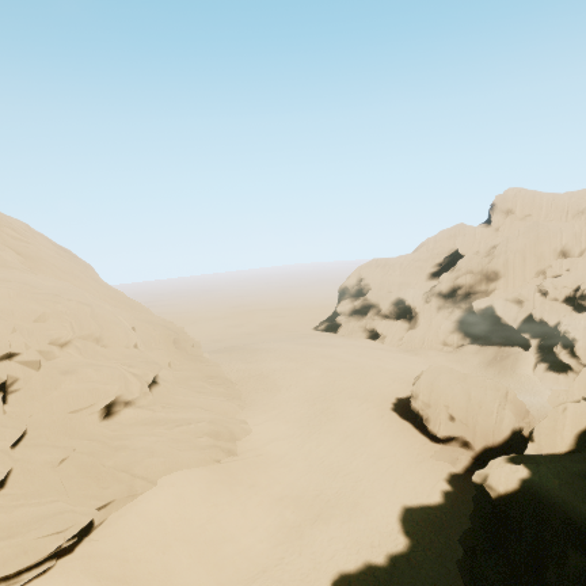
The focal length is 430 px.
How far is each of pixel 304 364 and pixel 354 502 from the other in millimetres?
22629

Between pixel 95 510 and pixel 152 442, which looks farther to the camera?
pixel 152 442

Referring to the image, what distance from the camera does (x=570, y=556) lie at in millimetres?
7948

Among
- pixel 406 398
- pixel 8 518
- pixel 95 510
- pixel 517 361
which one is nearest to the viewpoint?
pixel 8 518

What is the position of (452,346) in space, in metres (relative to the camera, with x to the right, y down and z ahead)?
(25.84, 8.89, 67.09)

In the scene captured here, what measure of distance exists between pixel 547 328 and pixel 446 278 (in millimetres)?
23734

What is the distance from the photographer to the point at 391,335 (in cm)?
7718

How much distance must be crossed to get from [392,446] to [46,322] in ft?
77.2

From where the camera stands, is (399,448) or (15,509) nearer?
(15,509)

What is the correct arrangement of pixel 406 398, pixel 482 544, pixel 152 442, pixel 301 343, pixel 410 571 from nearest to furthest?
pixel 482 544
pixel 410 571
pixel 152 442
pixel 406 398
pixel 301 343

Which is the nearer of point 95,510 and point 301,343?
point 95,510

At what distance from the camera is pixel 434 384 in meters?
34.2

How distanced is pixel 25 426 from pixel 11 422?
54 centimetres

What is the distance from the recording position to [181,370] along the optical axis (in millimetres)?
36003

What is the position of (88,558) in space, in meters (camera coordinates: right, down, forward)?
(-7.89, 10.46, 17.01)

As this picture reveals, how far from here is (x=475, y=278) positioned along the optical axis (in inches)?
2741

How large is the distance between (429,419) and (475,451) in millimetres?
4161

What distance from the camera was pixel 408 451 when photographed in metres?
30.8

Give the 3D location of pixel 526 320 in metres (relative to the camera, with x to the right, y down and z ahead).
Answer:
(32.20, 4.01, 56.44)

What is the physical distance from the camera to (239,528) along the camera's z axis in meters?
22.1

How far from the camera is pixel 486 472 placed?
10.2 meters

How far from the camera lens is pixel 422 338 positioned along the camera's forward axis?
69.5 meters

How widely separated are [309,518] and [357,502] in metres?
3.23
